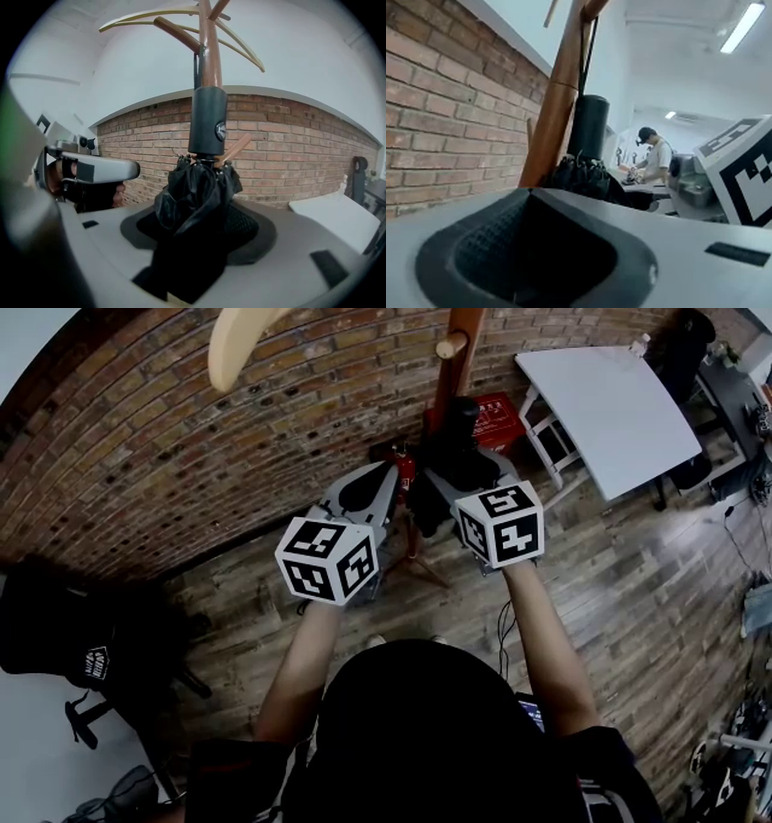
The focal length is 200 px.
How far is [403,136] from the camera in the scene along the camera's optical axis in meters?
0.398

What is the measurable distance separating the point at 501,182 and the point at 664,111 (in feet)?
14.217

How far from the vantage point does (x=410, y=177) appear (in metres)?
0.460

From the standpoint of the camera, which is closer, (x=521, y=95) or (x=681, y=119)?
(x=521, y=95)

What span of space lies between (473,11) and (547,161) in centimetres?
48.8

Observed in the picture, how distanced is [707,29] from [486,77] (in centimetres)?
286.5

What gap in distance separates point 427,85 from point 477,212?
1.707 ft

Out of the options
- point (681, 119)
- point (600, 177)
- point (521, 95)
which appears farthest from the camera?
point (681, 119)

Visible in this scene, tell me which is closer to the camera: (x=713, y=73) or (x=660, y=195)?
(x=660, y=195)

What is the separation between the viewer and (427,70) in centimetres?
38.8

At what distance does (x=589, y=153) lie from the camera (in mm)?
182

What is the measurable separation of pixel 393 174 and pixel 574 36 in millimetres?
574

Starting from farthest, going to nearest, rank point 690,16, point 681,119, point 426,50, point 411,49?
point 681,119, point 690,16, point 426,50, point 411,49

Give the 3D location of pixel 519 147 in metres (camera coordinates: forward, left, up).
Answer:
(1.002, 0.300, 0.023)

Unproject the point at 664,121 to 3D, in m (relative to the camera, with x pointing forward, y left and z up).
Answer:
(4.804, -2.080, 0.694)

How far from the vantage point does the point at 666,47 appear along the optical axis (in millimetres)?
3213

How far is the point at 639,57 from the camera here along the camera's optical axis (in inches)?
137.77

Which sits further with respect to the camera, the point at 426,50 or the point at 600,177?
the point at 426,50

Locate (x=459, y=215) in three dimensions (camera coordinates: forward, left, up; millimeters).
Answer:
(76, 48, -29)

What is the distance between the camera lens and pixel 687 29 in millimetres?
2303

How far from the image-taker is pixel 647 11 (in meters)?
2.418

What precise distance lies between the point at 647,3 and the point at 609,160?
9.189 feet

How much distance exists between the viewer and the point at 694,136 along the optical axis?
4.643 m
